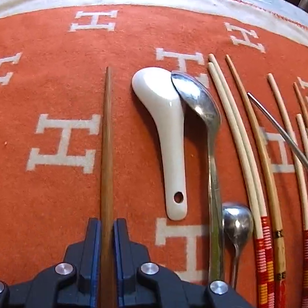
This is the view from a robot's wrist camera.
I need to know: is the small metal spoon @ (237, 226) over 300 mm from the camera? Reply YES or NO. NO
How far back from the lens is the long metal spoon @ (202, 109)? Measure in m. 0.153 m
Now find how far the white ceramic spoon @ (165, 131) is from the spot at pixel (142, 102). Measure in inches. 1.1 in
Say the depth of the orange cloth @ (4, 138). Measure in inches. 5.5 in
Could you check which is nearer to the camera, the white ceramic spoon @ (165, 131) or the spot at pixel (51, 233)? The spot at pixel (51, 233)
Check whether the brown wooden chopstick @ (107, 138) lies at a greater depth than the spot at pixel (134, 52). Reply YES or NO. NO
